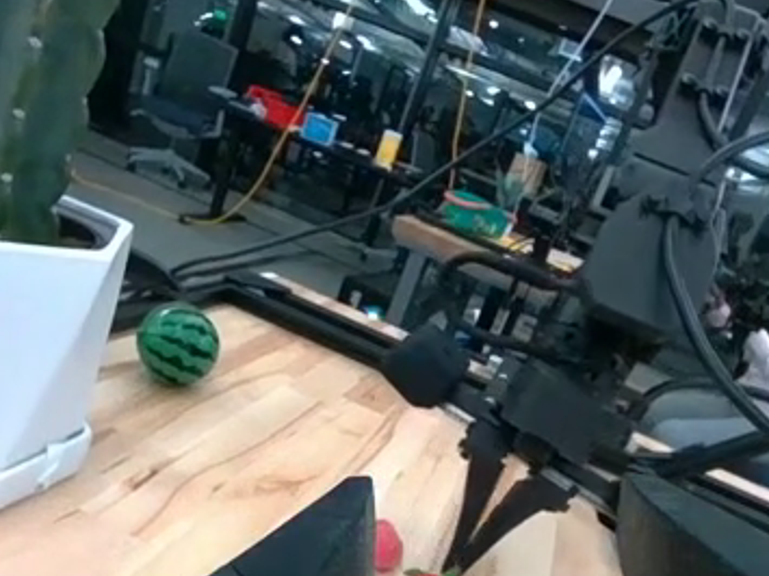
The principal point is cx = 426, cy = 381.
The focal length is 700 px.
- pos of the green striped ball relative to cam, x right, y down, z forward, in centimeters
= (-19.0, -3.5, 52.8)
